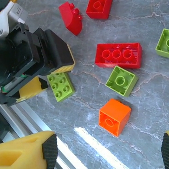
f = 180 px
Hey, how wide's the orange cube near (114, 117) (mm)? It's about 40 millimeters across.
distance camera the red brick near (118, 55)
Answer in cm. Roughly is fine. The depth is 26 centimeters.
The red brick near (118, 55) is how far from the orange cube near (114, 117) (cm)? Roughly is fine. Close to 9 centimeters.
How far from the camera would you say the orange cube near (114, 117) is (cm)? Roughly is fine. That's 22 centimeters.
